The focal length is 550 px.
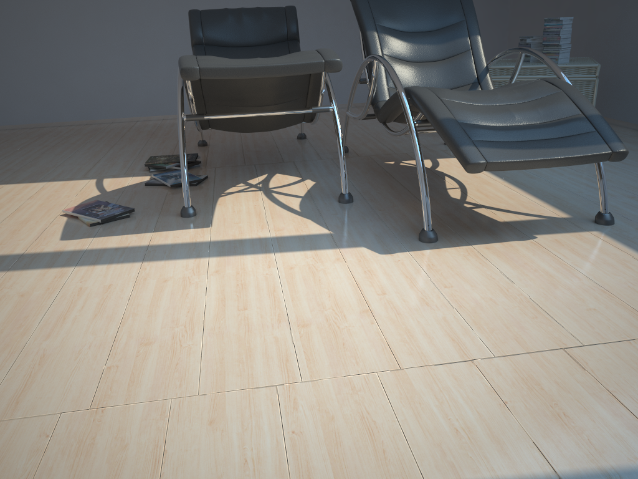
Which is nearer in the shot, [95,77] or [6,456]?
[6,456]

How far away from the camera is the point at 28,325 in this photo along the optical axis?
1679 millimetres

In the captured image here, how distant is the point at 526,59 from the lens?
3938 mm

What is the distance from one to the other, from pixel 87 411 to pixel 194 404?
0.81 ft

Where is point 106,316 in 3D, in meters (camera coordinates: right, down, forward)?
(-0.66, 0.24, 1.71)

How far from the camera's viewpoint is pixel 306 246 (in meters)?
2.19

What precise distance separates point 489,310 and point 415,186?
4.50 ft

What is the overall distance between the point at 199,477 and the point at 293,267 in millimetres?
1006

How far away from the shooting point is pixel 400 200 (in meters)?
2.70

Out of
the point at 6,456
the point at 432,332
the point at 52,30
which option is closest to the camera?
the point at 6,456

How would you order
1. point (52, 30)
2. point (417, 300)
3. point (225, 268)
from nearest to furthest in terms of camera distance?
point (417, 300) → point (225, 268) → point (52, 30)

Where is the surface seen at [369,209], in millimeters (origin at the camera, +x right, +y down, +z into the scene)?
(238, -138, 2585)

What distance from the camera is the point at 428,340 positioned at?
151 cm

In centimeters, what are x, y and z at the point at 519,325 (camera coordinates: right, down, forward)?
(56, 24, 156)

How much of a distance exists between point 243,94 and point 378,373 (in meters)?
1.87

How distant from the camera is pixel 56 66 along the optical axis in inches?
207

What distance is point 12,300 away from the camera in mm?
1845

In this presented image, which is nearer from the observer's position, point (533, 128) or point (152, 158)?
point (533, 128)

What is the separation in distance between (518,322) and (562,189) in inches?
56.7

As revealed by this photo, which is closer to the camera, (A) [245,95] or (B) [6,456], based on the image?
(B) [6,456]

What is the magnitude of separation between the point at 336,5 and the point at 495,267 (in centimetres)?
430

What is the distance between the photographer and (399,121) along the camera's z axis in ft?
9.60

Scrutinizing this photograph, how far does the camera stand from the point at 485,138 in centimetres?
205
